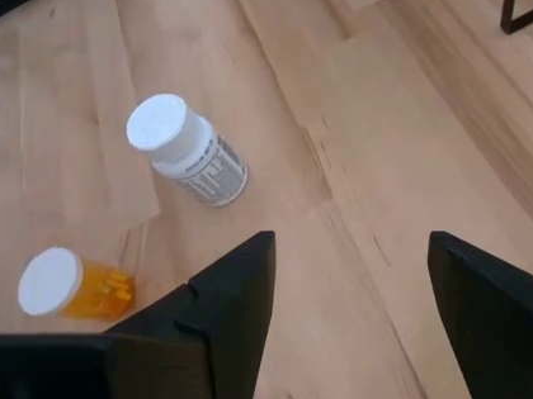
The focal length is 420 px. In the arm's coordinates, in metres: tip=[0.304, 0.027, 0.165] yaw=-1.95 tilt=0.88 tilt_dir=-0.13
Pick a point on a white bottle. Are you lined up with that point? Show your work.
White bottle: at (185, 152)
Going straight down, the gripper lands at: (414, 330)
Gap right in the picture ≈ -0.131 m
Gap up in the picture ≈ 0.105 m
Picture right, in the arm's axes = (cos(yaw), sin(yaw)) = (cos(-1.95), sin(-1.95)) = (-0.370, -0.929)
Picture up, in the arm's axes = (-sin(yaw), cos(yaw)) = (0.929, -0.370)
Move = gap right × picture right + gap up × picture up = -0.131 × (-0.370, -0.929) + 0.105 × (0.929, -0.370) = (0.146, 0.083) m
New position = tip + move = (0.304, 0.027) + (0.146, 0.083) = (0.450, 0.110) m
Length of the move = √(0.146² + 0.083²) = 0.168 m
Lined up (within 0.02 m)? 0.168 ≥ 0.02, so no
